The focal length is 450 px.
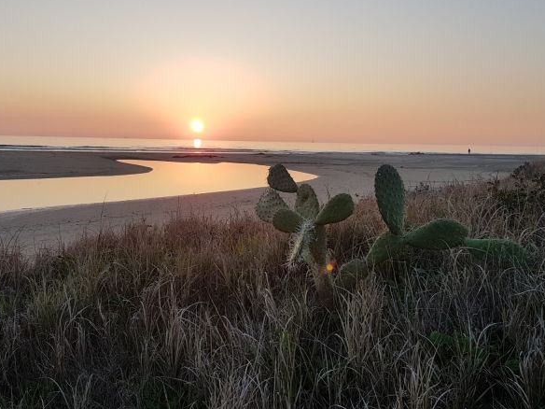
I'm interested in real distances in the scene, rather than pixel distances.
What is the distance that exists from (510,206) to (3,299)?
5.32 meters

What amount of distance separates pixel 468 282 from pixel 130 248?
3.41m

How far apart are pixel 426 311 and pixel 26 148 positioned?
54.6 m

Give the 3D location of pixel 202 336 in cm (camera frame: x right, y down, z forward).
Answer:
(-43, 82, 278)

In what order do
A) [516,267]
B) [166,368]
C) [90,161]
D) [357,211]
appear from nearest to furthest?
[166,368] < [516,267] < [357,211] < [90,161]

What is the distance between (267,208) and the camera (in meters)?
4.19

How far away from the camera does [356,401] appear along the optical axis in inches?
87.6

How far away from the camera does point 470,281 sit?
123 inches

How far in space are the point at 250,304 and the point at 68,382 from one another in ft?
4.49

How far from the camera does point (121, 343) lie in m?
2.91

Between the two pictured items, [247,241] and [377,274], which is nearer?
[377,274]

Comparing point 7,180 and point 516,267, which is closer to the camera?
point 516,267

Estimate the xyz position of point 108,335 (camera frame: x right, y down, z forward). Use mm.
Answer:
(-1076, 862, 2971)

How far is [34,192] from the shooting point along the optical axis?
1754 cm

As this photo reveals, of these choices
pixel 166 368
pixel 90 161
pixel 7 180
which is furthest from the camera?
pixel 90 161

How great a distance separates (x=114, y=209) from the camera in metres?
12.4

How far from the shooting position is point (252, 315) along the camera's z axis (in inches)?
128

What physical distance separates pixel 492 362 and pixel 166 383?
1.75 metres

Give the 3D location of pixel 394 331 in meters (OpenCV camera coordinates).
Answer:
(0.73, 0.76, 2.69)

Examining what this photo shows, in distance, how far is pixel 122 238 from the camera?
5520 mm

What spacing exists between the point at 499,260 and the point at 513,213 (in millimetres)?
2269

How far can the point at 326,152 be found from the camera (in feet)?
243

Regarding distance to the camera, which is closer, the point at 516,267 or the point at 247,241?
the point at 516,267
